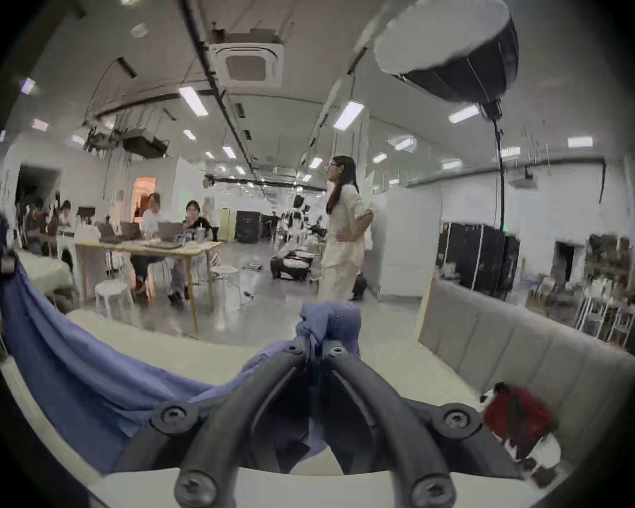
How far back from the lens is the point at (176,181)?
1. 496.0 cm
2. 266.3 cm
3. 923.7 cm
1. 496.0 cm
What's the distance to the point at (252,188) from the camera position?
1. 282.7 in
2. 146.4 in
1. 282.7 in
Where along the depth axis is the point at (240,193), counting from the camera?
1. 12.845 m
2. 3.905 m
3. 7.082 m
3. 7.082 m
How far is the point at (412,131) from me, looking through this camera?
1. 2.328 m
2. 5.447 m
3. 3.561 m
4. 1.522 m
2. 5.447 m
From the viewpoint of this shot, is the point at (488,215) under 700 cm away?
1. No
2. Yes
2. Yes
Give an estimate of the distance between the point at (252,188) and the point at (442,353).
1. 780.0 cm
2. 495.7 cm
1. 780.0 cm
